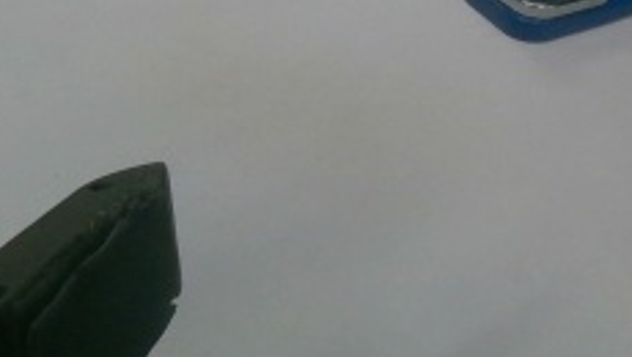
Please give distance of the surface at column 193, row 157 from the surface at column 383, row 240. About 75 mm.
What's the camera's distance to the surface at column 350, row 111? Approximately 233 mm.
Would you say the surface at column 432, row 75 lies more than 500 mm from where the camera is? no
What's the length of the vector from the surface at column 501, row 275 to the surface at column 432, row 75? Roughly 103 mm.
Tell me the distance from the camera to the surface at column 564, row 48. The depth is 261 mm.
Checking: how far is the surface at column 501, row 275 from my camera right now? 178 mm or so.
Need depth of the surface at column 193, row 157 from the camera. I'd say 218 mm.
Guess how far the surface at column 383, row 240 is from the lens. It's 189 mm away.
